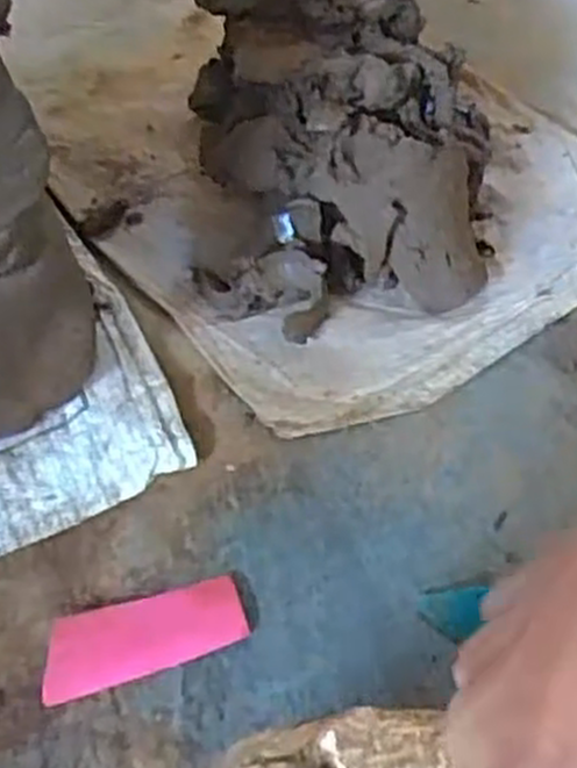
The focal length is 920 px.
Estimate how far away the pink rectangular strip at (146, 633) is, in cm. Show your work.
Opposite edges: (43, 670), (246, 608)
Actual size ≈ 12.1 cm
Apparent size = sqrt((246 - 43)^2 + (670 - 608)^2) = 212 px
Distance from the camera = focal length * actual size / apparent size = 920 * 12.1 / 212 = 52.5 cm
